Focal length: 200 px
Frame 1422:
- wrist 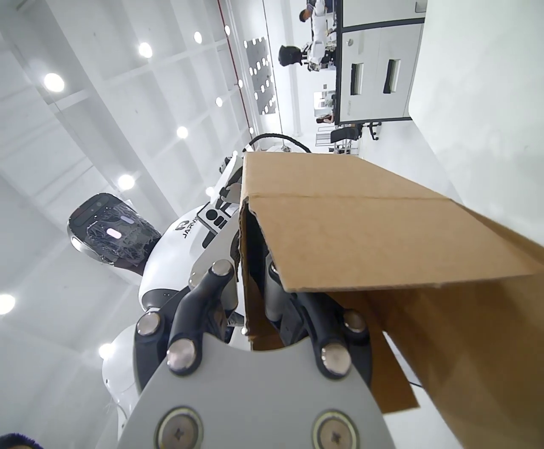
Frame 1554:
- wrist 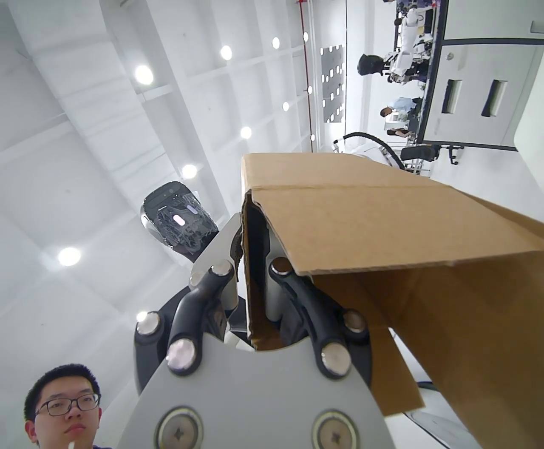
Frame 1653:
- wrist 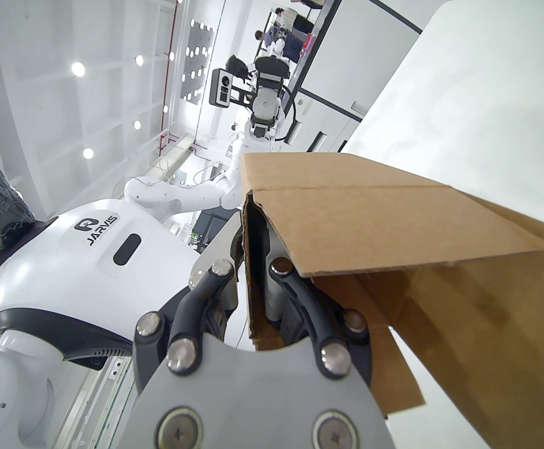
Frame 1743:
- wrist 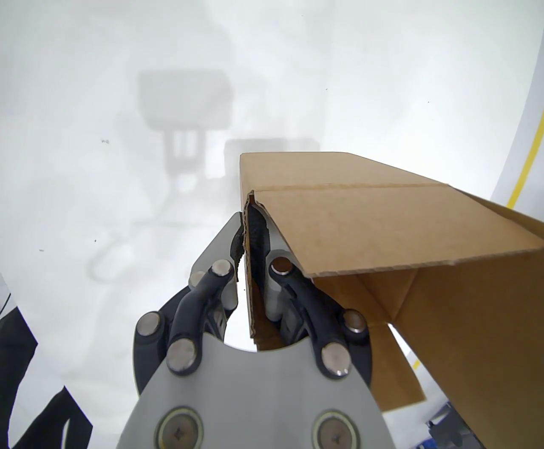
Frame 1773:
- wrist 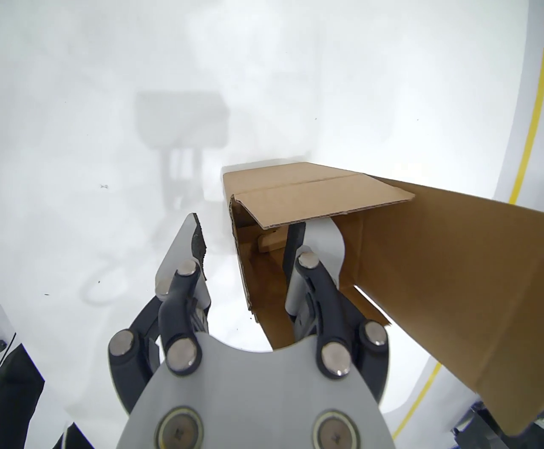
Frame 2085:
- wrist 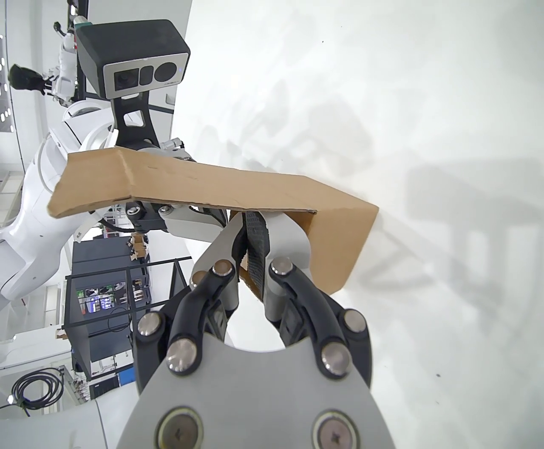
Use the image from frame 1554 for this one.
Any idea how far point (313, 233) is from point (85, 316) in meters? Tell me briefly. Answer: approx 4.15 metres
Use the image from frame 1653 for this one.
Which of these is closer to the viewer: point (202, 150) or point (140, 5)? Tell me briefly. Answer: Point (140, 5) is nearer.
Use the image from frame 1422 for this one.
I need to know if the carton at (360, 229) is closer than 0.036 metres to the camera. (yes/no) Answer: no
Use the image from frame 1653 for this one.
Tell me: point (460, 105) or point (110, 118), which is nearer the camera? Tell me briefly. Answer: Point (460, 105) is closest.
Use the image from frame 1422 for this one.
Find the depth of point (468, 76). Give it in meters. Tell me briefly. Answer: 0.30 metres from the camera.
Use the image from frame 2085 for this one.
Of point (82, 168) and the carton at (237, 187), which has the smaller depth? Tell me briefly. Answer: Point (82, 168) is nearer the lens.
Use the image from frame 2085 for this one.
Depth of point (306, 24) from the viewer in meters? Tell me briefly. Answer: About 0.20 metres from the camera.
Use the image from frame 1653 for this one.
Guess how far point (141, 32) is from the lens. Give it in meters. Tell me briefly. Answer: It's roughly 4.05 metres from the lens.
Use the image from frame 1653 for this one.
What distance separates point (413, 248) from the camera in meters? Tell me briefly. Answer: Somewhere near 0.07 metres.
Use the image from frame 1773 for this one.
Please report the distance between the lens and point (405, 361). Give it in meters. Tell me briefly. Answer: That's 0.35 metres.
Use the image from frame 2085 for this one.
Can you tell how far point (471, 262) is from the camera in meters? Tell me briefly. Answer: 0.11 metres from the camera.
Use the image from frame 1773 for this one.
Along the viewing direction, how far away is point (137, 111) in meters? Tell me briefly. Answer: 0.16 metres from the camera.
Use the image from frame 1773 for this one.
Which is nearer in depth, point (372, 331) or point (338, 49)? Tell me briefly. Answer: Closer: point (372, 331)
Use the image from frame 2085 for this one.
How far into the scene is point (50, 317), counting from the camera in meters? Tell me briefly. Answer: Its depth is about 4.45 metres.
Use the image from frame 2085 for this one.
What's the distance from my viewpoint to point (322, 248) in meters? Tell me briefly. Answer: The depth is 0.14 metres.
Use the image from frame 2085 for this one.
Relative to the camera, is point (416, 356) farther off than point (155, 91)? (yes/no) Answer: no
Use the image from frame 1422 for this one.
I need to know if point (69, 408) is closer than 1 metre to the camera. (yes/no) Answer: no
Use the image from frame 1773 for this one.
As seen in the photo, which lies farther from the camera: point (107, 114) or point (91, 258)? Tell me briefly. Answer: Point (91, 258) is more distant.
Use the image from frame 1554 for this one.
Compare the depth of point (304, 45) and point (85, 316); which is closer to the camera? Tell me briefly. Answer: The nearer one is point (85, 316).
